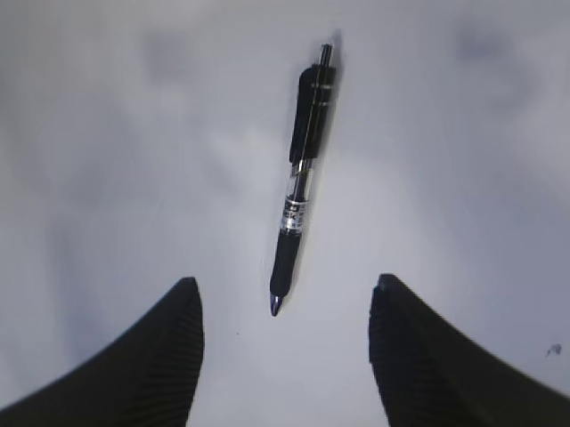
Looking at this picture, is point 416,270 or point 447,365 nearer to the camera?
point 447,365

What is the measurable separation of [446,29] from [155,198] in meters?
0.183

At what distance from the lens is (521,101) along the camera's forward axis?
178mm

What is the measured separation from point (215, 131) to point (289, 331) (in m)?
0.124

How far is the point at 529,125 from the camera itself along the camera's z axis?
0.179 meters

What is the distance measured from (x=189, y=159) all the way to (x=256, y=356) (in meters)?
0.129

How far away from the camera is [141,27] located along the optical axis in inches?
9.24

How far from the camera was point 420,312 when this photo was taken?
0.308 ft

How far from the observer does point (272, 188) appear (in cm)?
23.3

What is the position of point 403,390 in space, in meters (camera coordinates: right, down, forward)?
(0.025, 0.041, 0.092)

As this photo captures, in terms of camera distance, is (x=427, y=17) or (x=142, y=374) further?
(x=427, y=17)

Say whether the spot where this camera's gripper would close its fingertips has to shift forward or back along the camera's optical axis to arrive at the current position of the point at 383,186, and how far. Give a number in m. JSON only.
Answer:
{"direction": "forward", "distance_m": 0.089}

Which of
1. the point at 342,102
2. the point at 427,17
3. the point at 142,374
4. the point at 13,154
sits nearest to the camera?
the point at 142,374

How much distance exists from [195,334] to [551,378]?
184 mm

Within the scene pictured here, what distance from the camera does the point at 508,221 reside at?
19.3 cm

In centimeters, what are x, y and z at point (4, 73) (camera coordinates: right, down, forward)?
(-18.2, -7.9, 28.3)

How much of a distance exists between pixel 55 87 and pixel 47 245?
4.61 inches

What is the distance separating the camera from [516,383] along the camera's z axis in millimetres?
69

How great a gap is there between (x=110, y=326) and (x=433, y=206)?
0.800 feet

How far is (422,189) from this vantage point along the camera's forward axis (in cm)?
20.3

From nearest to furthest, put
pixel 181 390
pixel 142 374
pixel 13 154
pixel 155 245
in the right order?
pixel 142 374 → pixel 181 390 → pixel 155 245 → pixel 13 154

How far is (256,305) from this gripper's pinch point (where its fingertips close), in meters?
0.147

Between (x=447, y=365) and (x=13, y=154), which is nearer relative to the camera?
(x=447, y=365)

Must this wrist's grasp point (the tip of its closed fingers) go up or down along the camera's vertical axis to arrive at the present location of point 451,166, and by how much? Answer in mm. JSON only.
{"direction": "up", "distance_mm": 39}

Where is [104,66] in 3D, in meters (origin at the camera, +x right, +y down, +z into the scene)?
(-0.104, -0.074, 0.251)

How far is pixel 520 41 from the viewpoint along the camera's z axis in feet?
0.564

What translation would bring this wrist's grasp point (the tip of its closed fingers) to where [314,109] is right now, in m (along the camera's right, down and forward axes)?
(0.014, -0.065, 0.081)
